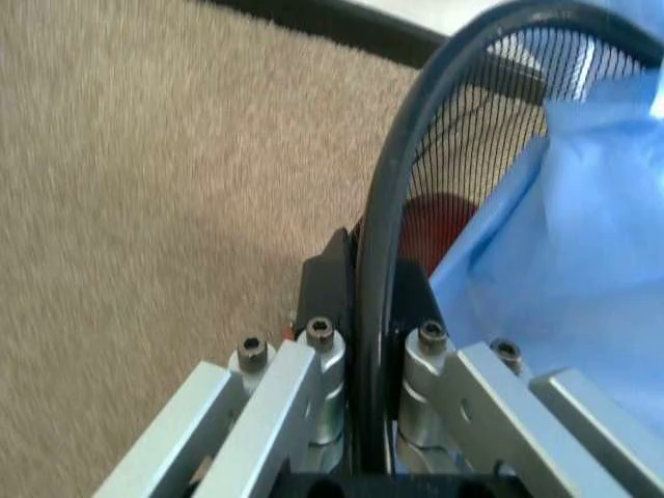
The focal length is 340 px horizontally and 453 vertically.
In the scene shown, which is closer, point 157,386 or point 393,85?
point 157,386

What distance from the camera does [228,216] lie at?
34.3cm

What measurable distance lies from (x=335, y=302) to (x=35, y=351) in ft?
0.973

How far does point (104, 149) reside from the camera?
1.006 feet

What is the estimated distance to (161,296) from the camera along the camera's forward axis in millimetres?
310

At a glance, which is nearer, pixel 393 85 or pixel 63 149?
pixel 63 149

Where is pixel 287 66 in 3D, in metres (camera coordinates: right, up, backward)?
(-0.048, 0.159, -0.388)

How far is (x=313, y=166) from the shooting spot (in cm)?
38.7

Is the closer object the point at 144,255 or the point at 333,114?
the point at 144,255

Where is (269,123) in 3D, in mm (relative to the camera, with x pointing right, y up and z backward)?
(-67, 105, -371)

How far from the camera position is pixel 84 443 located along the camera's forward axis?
10.85 inches

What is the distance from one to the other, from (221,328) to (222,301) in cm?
2.0

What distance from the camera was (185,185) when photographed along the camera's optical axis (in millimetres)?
330

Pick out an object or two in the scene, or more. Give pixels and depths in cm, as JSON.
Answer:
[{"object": "carpet", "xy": [136, 209], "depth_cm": 31.1}]

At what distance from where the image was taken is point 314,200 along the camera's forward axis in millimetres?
382

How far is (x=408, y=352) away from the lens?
9.0 centimetres

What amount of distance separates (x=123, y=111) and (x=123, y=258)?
106 mm
